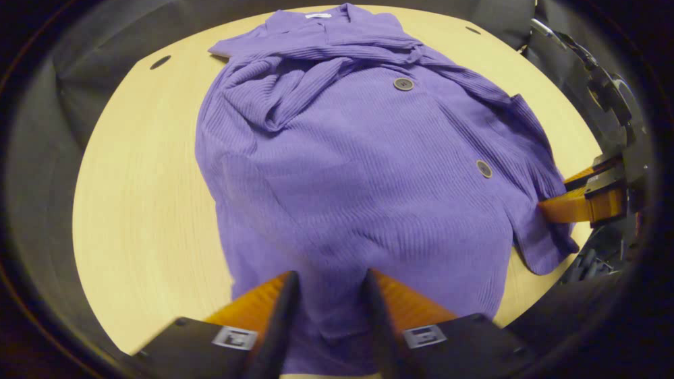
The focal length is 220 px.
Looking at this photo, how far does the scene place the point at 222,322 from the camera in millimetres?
70

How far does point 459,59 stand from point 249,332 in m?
0.477

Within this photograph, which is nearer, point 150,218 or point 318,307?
point 318,307

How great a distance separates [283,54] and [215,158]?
0.498 ft

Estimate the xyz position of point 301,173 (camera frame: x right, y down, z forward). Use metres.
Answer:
(-0.027, -0.014, 0.163)

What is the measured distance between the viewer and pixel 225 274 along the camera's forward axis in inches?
5.75

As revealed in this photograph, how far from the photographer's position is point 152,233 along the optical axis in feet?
0.505

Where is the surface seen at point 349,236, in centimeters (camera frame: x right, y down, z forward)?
(0.9, 3.5, 14.1)

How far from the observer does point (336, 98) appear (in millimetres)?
199

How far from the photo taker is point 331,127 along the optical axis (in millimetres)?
178

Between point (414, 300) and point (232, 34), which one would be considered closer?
point (414, 300)

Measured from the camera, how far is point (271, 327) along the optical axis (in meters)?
0.072

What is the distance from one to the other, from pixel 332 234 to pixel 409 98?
0.549 ft

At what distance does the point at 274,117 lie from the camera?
179 millimetres

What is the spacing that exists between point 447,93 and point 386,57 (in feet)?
0.287

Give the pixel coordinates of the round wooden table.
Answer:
(141, 172)

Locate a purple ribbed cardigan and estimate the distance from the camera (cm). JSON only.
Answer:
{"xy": [357, 158], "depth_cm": 16.7}

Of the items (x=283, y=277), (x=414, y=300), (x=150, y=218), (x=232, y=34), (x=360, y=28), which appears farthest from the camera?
(x=232, y=34)

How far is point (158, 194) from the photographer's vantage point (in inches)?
6.70
